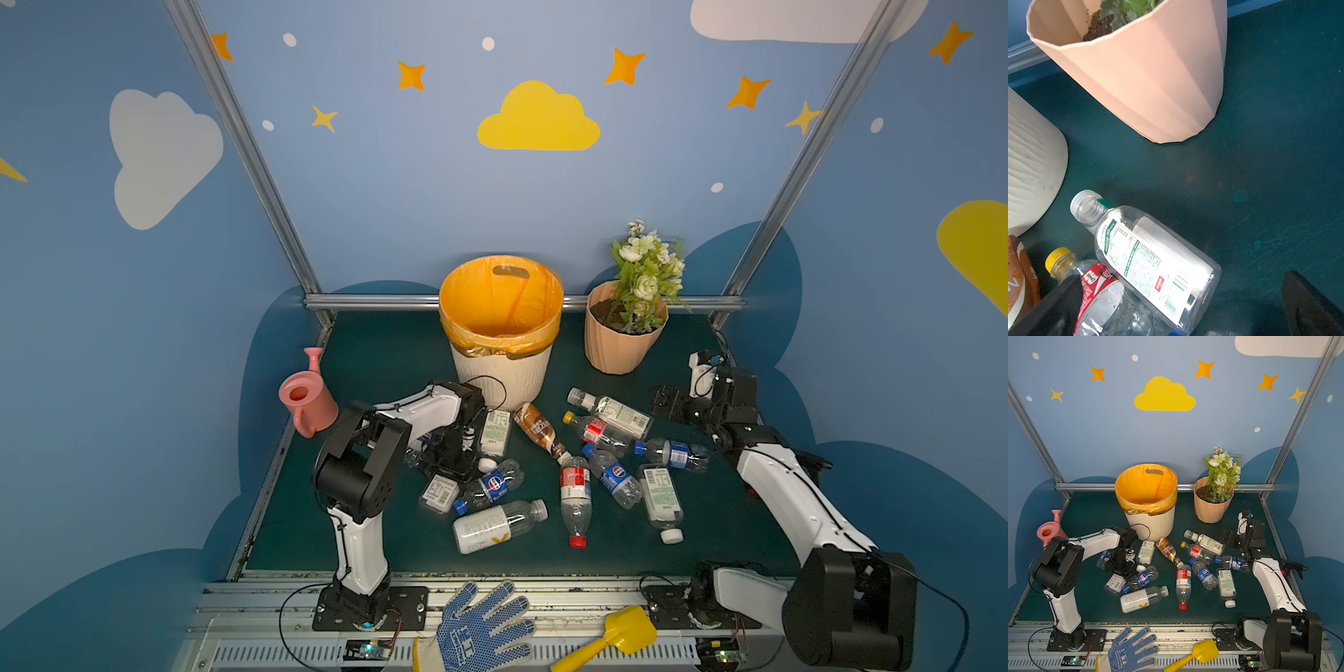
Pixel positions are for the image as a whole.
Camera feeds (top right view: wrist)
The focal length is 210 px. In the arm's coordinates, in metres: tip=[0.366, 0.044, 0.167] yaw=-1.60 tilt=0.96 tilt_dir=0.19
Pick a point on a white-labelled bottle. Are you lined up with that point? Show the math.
White-labelled bottle: pixel (1154, 262)
Where the gripper would land if lowered straight down: (1207, 280)
Offset right in the image ≈ -0.047 m
Offset up in the image ≈ 0.015 m
Image right, in the arm's axes = (cos(yaw), sin(yaw)) = (cos(-1.60), sin(-1.60)) = (-0.029, -1.000)
Image up, in the arm's axes = (-sin(yaw), cos(yaw)) = (1.000, -0.029)
Move = offset right × image right + offset up × image up = -0.047 × (-0.029, -1.000) + 0.015 × (1.000, -0.029) = (0.016, 0.047) m
New position = tip + move = (0.366, 0.044) + (0.016, 0.047) = (0.382, 0.091) m
Distance to move = √(0.016² + 0.047²) = 0.050 m
Lined up (within 0.02 m)? 0.050 ≥ 0.02, so no
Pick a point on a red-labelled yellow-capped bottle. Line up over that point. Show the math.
Red-labelled yellow-capped bottle: pixel (1104, 294)
Where the gripper would land if lowered straight down: (1207, 280)
Offset right in the image ≈ -0.106 m
Offset up in the image ≈ -0.011 m
Image right, in the arm's axes = (cos(yaw), sin(yaw)) = (cos(-1.60), sin(-1.60)) = (-0.029, -1.000)
Image up, in the arm's axes = (-sin(yaw), cos(yaw)) = (1.000, -0.029)
Move = offset right × image right + offset up × image up = -0.106 × (-0.029, -1.000) + (-0.011) × (1.000, -0.029) = (-0.008, 0.106) m
New position = tip + move = (0.366, 0.044) + (-0.008, 0.106) = (0.358, 0.150) m
Distance to move = √((-0.008)² + 0.106²) = 0.106 m
Lined up before moving (within 0.02 m)? 0.106 ≥ 0.02, so no
